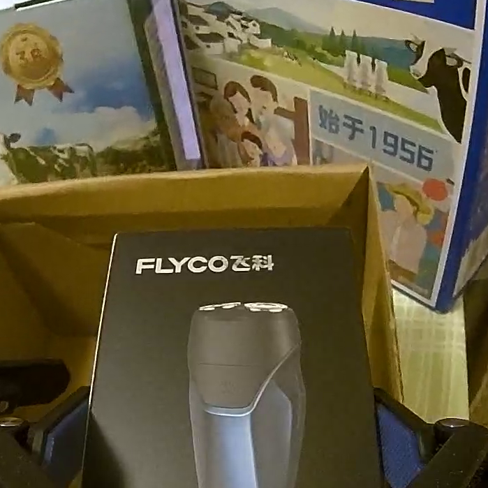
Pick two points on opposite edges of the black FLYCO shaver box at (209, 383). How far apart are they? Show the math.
Real span ≈ 6.9 cm
Edge pixels: (92, 381), (371, 387)
Apparent span = √((371 − 92)² + (387 − 381)²) = 279 px
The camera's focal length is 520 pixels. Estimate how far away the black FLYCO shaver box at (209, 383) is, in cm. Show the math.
Depth = focal length × real span / apparent span = 520 × 6.9 / 279 = 12.9 cm
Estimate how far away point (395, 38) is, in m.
0.221
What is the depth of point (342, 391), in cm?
12.3
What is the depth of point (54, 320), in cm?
33.0
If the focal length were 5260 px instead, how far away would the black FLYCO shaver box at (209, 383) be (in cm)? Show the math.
Depth = focal length × real span / apparent span = 5260 × 6.9 / 279 = 130.1 cm
